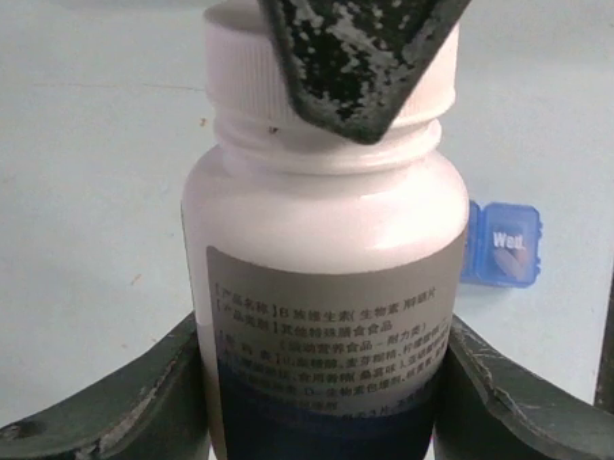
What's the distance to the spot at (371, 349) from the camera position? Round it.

0.09 metres

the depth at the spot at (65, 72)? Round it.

0.37 metres

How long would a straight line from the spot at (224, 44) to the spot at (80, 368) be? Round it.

0.27 metres

